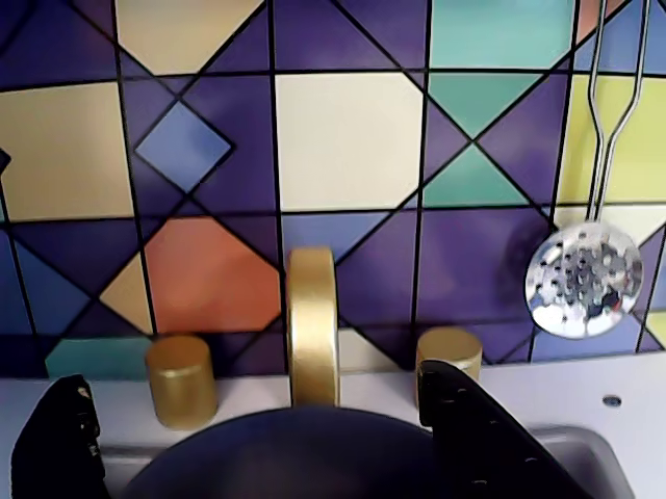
the spot at pixel column 608, row 282 z distance from camera	22 inches.
